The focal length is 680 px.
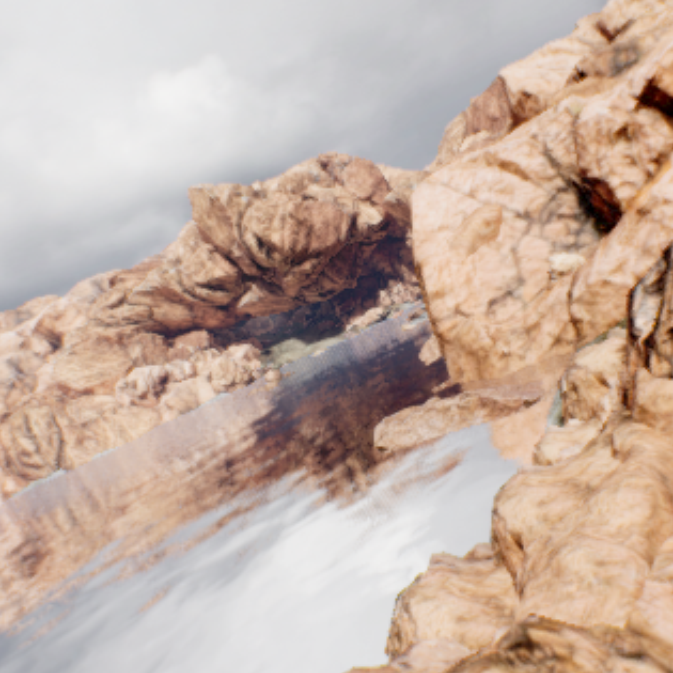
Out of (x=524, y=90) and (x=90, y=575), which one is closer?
(x=90, y=575)

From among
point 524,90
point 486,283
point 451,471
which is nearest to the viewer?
point 451,471

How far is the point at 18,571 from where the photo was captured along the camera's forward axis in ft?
232

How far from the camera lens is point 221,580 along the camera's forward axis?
41.3m

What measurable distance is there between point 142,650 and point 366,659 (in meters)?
16.1

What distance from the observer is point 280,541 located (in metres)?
43.1

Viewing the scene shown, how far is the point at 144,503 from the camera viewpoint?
7568 centimetres

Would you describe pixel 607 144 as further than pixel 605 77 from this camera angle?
No

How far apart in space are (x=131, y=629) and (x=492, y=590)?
24.7 metres

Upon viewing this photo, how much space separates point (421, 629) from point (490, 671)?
8.53 metres

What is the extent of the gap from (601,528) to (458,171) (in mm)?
56763

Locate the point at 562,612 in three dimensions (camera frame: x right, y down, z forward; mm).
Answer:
(5971, 7211, 17716)

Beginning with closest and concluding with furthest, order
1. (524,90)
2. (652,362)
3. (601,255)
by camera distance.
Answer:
(652,362) < (601,255) < (524,90)

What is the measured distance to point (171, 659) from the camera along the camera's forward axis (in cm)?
3373

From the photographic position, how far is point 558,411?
42.0 m

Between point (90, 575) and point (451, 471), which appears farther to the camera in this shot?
point (90, 575)

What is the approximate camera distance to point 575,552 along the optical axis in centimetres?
1902

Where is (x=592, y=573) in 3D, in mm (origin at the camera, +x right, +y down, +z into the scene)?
(6912, 6351, 18075)

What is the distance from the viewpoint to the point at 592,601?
1738 cm

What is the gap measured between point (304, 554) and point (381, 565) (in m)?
7.36

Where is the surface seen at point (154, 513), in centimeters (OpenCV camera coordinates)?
(-1748, 1722, 6786)

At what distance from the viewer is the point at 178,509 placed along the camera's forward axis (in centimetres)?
6513

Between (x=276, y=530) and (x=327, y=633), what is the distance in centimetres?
1682
